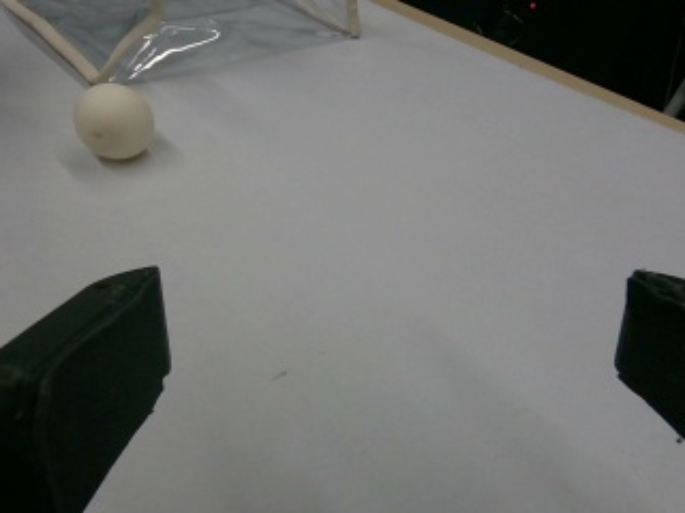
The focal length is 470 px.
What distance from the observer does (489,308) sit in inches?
8.27

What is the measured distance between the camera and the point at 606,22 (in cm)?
139.0

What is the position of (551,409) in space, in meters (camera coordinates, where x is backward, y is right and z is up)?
(-0.176, 0.080, -0.059)

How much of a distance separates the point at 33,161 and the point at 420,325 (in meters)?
0.225

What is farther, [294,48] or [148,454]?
[294,48]

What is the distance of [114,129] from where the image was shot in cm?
24.0

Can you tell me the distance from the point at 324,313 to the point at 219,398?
2.18 inches

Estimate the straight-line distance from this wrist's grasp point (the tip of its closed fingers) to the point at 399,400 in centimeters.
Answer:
7.8

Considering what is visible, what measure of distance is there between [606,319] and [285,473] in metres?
0.159

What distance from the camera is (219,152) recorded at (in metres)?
0.279

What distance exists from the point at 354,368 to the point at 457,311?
5.7cm

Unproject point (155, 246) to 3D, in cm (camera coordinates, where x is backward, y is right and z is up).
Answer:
(-21.8, -8.7, 0.4)

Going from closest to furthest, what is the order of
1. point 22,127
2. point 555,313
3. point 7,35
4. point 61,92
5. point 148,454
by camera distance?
point 148,454, point 555,313, point 22,127, point 61,92, point 7,35

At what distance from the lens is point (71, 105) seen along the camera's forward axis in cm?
30.1

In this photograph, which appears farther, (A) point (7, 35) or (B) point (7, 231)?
(A) point (7, 35)

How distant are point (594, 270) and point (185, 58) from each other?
1.083ft

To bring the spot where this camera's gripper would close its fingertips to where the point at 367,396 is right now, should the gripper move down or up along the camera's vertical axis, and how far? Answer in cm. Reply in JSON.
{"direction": "down", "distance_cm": 4.6}

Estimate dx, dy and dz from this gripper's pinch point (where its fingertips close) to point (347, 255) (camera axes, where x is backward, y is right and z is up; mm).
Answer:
(-114, -9, 7)

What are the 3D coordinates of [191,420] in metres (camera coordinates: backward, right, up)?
(-0.160, -0.052, -0.056)

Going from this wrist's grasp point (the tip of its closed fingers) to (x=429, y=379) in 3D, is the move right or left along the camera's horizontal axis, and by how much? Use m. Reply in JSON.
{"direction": "right", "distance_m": 0.023}

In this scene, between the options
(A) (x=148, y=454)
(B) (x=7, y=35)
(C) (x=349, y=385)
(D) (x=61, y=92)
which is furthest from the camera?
(B) (x=7, y=35)

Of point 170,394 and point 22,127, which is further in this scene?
point 22,127

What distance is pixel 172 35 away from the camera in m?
0.400

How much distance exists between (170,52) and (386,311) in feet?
0.982

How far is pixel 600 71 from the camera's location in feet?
4.739

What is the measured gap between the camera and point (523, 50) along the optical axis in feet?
5.857

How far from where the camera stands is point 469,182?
28.2 centimetres
